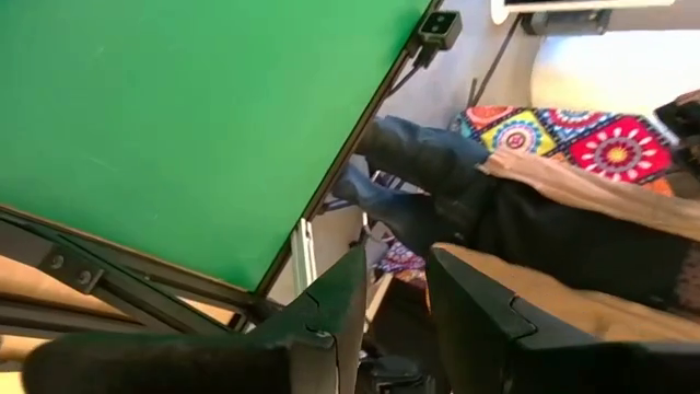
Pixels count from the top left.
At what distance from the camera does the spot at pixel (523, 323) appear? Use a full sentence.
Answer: From the viewpoint of this photo, the spot at pixel (523, 323) is 6.1 centimetres away.
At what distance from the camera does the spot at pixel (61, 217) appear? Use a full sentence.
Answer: From the viewpoint of this photo, the spot at pixel (61, 217) is 26.2 centimetres away.
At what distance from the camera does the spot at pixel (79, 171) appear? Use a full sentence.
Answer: From the viewpoint of this photo, the spot at pixel (79, 171) is 26.0 centimetres away.
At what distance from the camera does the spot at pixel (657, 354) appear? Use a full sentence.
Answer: From the viewpoint of this photo, the spot at pixel (657, 354) is 3.5 centimetres away.
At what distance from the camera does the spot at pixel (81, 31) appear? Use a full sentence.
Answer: From the viewpoint of this photo, the spot at pixel (81, 31) is 23.5 centimetres away.
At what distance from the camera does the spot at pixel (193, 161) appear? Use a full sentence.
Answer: From the viewpoint of this photo, the spot at pixel (193, 161) is 32.0 centimetres away.
